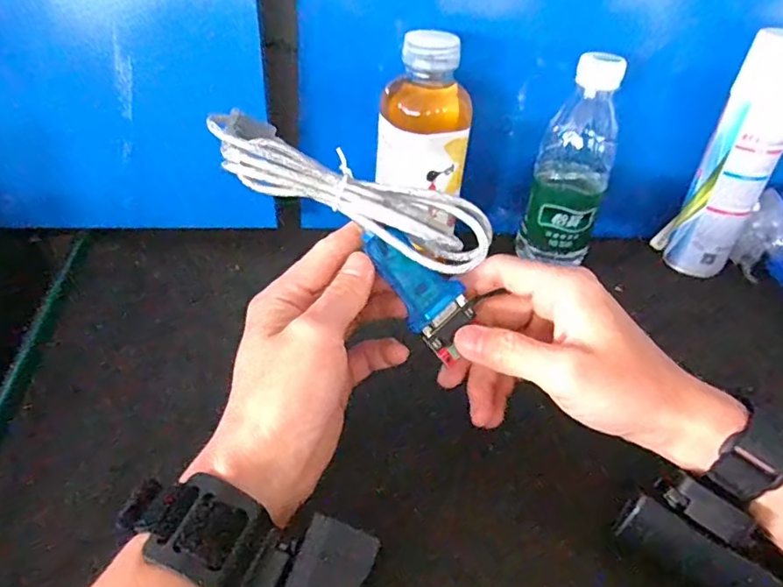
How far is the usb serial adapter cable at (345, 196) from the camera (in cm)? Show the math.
Edges: (213, 114), (443, 309)
Actual size ≈ 15.6 cm
Size in the image = sqrt((443 - 213)^2 + (309 - 114)^2) = 302 px
Focal length ≈ 560 px
Depth = focal length * actual size / size in the image = 560 * 15.6 / 302 = 28.9 cm
